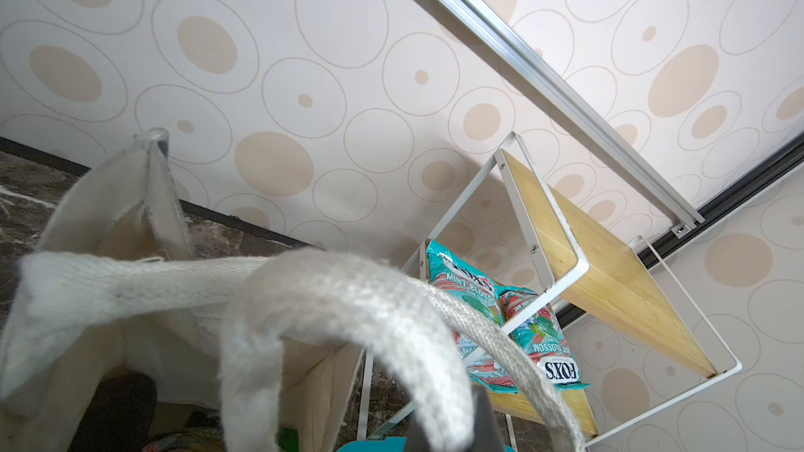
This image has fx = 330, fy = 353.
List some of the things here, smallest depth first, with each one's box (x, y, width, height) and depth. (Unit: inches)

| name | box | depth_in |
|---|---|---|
| teal candy bag | [426, 241, 92, 153] | 16.0 |
| teal candy bag | [496, 287, 94, 103] | 18.1 |

